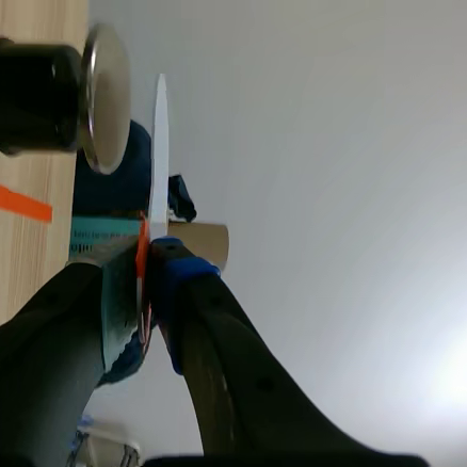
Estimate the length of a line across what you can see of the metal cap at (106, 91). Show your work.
Real size ≈ 4.6 cm
Endpoints: (103, 173), (109, 25)
Size in the image = √((109 − 103)² + (173 − 25)²) = 148 px
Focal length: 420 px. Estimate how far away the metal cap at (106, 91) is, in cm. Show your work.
Depth = focal length × real size / size in the image = 420 × 4.6 / 148 = 13.1 cm
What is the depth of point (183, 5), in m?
0.882
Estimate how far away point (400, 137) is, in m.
0.985
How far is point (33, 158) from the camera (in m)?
0.418
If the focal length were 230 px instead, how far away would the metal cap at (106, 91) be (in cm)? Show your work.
Depth = focal length × real size / size in the image = 230 × 4.6 / 148 = 7.1 cm
